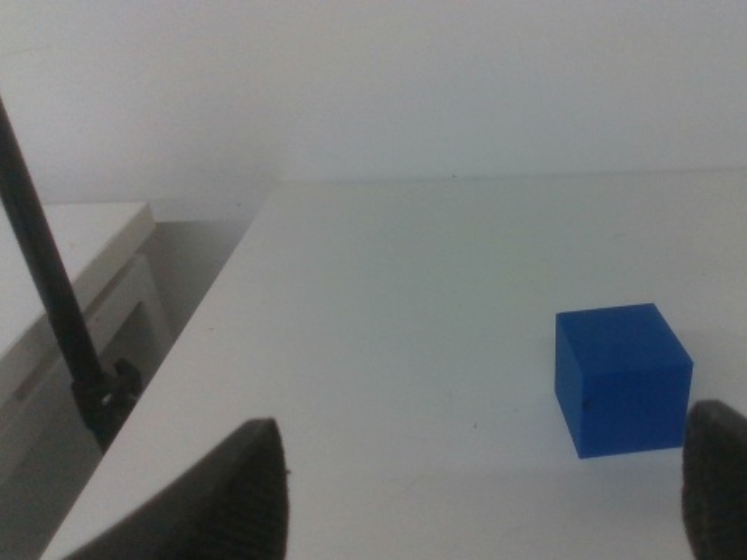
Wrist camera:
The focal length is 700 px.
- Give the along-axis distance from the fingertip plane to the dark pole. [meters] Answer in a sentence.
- Along the tool axis, the dark pole sits beyond the tool tip by 0.323 m.
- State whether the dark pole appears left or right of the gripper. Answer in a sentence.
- Relative to the gripper, the dark pole is on the left.
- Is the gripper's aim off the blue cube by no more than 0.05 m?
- No.
